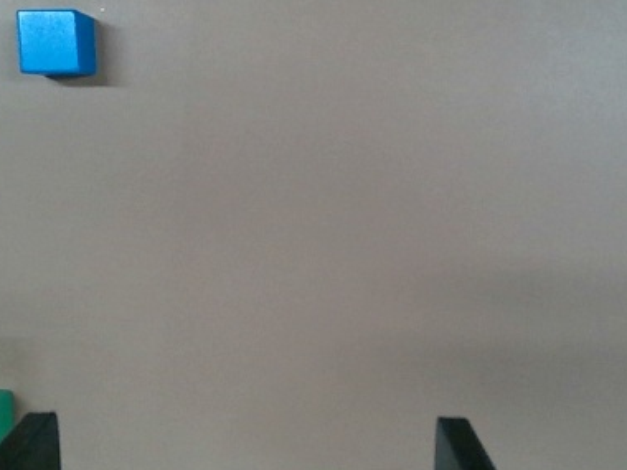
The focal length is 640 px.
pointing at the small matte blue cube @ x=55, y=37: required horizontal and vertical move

179 mm to the left / 150 mm up

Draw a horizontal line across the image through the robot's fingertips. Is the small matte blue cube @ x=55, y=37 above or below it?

above

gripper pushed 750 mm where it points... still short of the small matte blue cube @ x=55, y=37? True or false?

false

